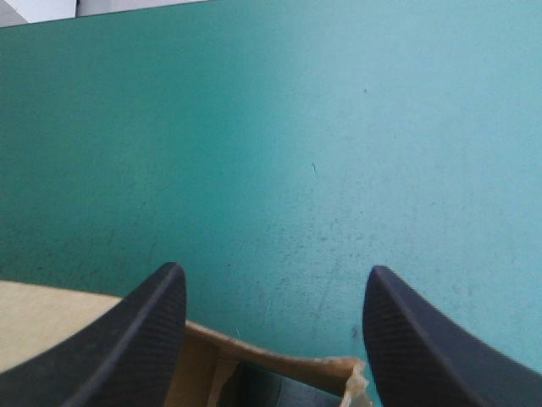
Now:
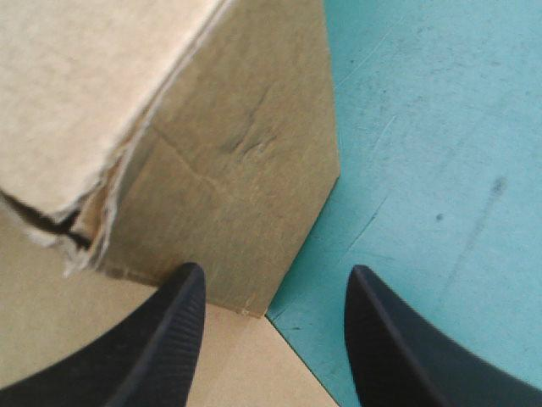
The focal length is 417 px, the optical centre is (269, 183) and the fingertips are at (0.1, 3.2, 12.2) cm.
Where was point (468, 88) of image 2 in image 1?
[312, 263]
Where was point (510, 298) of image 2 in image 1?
out of view
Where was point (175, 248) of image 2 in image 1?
out of view
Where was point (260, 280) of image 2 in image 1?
out of view
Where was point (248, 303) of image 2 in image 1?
out of view
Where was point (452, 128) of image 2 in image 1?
[311, 297]
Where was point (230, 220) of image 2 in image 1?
out of view
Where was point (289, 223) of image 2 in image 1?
out of view
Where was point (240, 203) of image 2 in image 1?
out of view
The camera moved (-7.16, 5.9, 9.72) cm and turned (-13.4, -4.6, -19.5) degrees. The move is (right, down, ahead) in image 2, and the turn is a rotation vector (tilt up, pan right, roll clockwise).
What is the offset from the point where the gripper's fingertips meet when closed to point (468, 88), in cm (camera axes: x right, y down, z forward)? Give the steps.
Same point in image 1: (312, 263)
Lens distortion: small
With the camera's turn undone = (312, 263) rotated by (13.4, 4.6, 19.5) degrees = (332, 182)
Shift in x = 332 - 468 = -136 px
Pixels from centre = 332 - 269 = 63 px
Depth = (focal length · move right - pixels from centre · move ahead) / shift = (417 · (-7.16) - 63 · 9.72) / (-136) = (-2985.72 - 612.36) / (-136) = -3598.08 / (-136) = 26.5 cm
Right of the camera ≈ 12.5 cm
Down from the camera ≈ -6.0 cm
Offset = (right, down, depth) - fingertips = (12.5, -6.0, 26.5) - (0.1, 3.2, 12.2) = (12.4, -9.2, 14.3) cm
Between the fingers? no
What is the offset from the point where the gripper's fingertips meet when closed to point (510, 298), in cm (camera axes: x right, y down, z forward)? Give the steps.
Same point in image 1: out of view, so can't triangulate
Depth ≈ 23.8 cm
Right of the camera ≈ 13.5 cm
Down from the camera ≈ 6.5 cm
Offset = (right, down, depth) - fingertips = (13.5, 6.5, 23.8) - (0.1, 3.2, 12.2) = (13.4, 3.3, 11.6) cm
Between the fingers? no
